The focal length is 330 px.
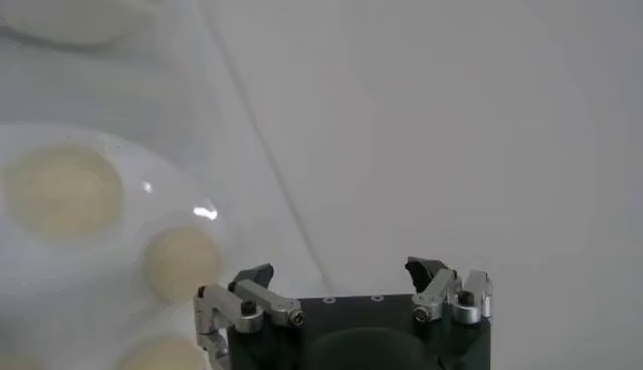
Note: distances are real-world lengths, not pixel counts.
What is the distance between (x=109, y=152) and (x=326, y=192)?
322 mm

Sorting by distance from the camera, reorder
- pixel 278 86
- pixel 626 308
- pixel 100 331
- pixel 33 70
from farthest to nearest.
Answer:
pixel 278 86, pixel 626 308, pixel 33 70, pixel 100 331

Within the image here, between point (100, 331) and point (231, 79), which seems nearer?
point (100, 331)

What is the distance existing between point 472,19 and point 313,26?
0.808 feet

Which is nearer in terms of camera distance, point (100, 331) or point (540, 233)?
point (100, 331)

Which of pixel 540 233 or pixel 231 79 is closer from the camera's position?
pixel 540 233

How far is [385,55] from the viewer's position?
0.516 meters

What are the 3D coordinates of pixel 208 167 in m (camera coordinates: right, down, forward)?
(-0.178, -0.037, 0.509)

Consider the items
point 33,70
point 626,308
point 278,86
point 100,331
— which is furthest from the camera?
point 278,86

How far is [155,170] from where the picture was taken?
1.353 ft

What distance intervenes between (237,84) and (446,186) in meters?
0.417

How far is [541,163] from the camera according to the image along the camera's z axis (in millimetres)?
454

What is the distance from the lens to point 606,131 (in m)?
0.420

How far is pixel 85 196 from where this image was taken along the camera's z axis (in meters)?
0.320

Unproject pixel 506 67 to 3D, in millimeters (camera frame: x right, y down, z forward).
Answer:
(255, -172, 458)

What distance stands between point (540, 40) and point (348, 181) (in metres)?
0.330

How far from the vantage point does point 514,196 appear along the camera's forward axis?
1.535ft

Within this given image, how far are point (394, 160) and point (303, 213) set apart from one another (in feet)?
0.606

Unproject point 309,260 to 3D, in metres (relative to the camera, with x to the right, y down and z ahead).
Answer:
(-0.025, 0.125, 0.596)

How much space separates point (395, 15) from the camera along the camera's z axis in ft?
1.656

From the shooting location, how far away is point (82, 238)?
0.302 m

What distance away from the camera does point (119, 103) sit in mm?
413

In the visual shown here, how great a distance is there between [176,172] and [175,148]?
42 mm
